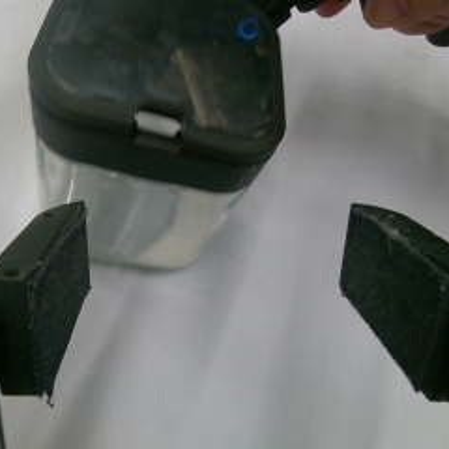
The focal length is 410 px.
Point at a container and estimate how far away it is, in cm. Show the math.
Location: (158, 85)
Edge pixels: (36, 133), (281, 133)
Apparent span = 281 − 36 = 245 px
Actual span ≈ 7.1 cm
Depth = focal length × actual span / apparent span = 410 × 7.1 / 245 = 11.9 cm
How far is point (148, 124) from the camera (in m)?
0.11
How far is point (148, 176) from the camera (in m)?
0.12
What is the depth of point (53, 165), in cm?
12.5
